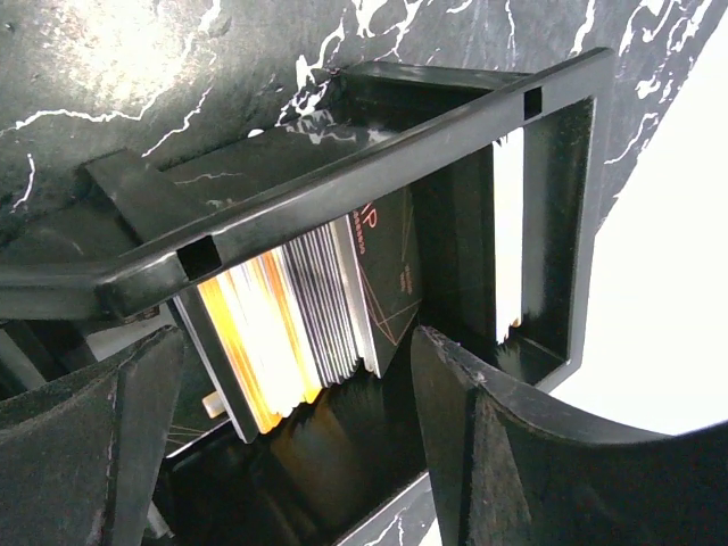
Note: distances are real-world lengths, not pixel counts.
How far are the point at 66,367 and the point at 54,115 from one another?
69 mm

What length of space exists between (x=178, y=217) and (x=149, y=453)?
2.21 inches

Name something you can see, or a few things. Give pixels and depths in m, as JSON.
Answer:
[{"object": "black plastic tray", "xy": [337, 188], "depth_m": 0.099}]

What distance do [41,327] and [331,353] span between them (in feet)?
0.326

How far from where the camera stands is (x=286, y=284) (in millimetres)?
160

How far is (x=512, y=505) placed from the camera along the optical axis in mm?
76

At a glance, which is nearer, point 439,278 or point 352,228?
point 352,228

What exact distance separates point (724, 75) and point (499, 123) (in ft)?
1.031

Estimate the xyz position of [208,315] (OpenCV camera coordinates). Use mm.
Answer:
(-47, 13, 146)

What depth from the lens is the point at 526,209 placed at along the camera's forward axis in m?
0.175

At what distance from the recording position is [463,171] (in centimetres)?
17.0

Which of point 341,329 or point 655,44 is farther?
point 655,44

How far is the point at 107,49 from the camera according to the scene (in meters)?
0.130

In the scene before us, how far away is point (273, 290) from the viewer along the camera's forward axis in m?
0.158

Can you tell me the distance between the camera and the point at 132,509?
0.101 metres

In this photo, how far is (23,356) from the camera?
106 mm

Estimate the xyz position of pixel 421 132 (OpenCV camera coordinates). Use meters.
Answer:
(0.012, -0.030, 0.109)

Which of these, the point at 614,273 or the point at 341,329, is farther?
the point at 614,273
